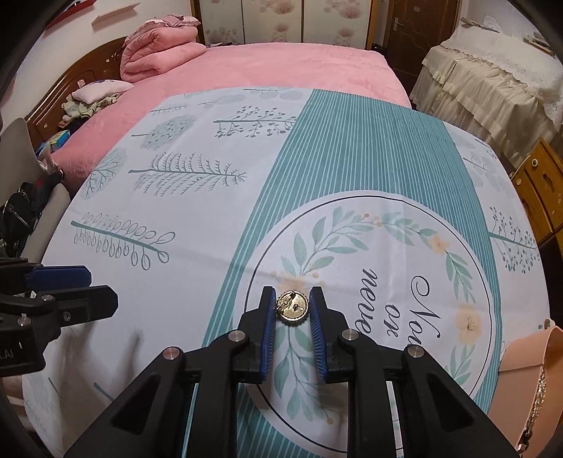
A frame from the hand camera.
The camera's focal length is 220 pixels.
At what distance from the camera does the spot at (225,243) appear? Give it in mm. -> ~145mm.
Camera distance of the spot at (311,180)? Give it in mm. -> ~174mm.
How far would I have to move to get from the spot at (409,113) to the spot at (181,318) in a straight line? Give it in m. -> ~0.381m.
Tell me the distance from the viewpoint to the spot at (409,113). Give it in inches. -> ~10.1in.
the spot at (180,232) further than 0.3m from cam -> No.
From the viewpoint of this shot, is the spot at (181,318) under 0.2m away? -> Yes.
